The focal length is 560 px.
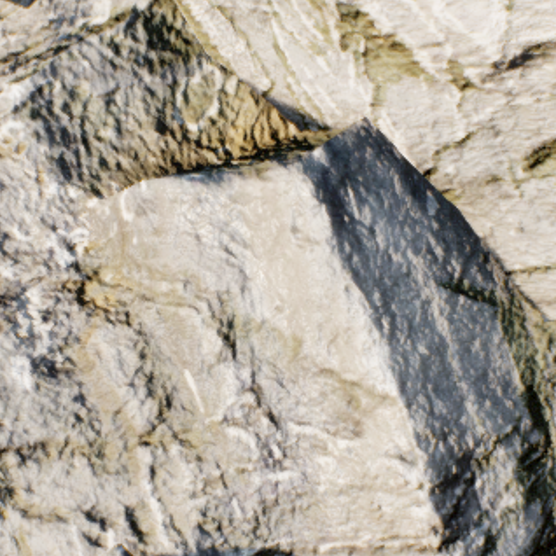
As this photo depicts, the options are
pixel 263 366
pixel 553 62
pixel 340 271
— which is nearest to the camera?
pixel 553 62

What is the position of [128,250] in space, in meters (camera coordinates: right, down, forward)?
(-1.66, -0.28, 6.05)

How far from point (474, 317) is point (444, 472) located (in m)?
1.66

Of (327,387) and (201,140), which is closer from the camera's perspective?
(327,387)

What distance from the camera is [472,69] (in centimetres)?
490

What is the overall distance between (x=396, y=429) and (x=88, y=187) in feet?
13.8

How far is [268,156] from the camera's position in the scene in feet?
19.4

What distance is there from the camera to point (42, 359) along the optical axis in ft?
20.2

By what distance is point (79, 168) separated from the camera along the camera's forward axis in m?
6.17

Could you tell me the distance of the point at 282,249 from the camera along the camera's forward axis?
562 cm

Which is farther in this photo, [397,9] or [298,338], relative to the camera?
[298,338]

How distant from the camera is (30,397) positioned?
20.2 ft

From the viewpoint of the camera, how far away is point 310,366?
19.0 feet

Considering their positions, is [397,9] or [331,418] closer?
[397,9]

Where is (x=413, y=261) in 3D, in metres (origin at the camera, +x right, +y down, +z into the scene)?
(1.33, -0.14, 5.80)

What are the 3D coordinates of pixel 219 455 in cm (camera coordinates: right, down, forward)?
(-69, 204, 623)

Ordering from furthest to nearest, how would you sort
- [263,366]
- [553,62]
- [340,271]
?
[263,366] → [340,271] → [553,62]

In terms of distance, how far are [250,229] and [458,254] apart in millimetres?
2200

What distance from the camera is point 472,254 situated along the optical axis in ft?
20.2

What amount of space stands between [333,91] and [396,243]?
161 cm

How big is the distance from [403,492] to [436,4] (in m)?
4.47

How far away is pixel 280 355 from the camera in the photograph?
230 inches

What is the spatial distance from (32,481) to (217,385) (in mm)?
2508
